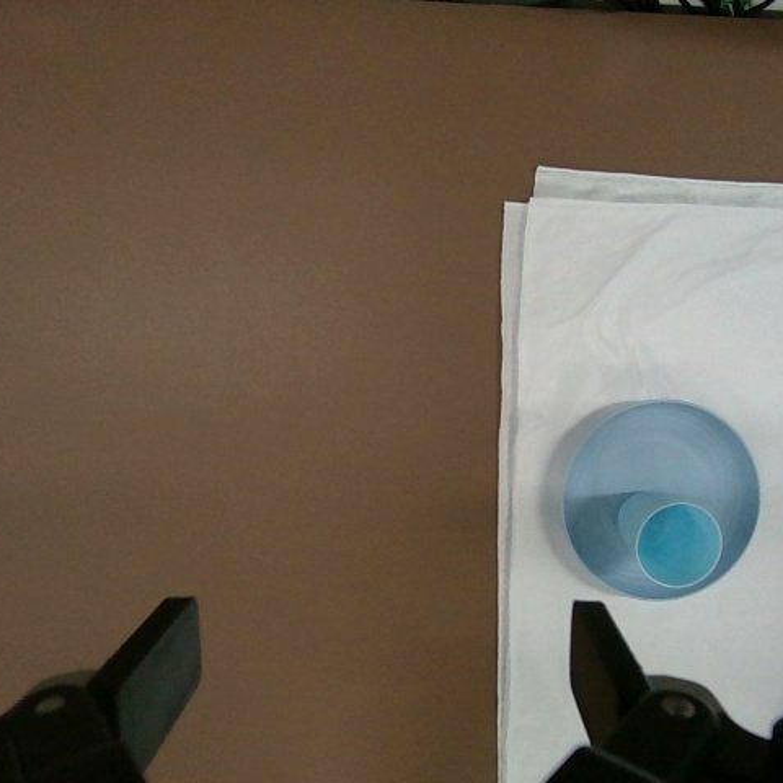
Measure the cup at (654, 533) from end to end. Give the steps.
True size ~ 9.9 cm
Opposite edges: (616, 514), (717, 564)
Size in the image = sqrt((717 - 616)**2 + (564 - 514)**2) = 113 px
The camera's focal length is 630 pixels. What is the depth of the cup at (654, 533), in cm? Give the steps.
Distance from the camera = focal length * true size / size in the image = 630 * 9.9 / 113 = 55.2 cm
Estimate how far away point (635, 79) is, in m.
0.620
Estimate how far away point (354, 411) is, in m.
0.624
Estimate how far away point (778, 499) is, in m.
0.641
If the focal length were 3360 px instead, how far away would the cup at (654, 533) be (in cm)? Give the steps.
Distance from the camera = focal length * true size / size in the image = 3360 * 9.9 / 113 = 294.4 cm
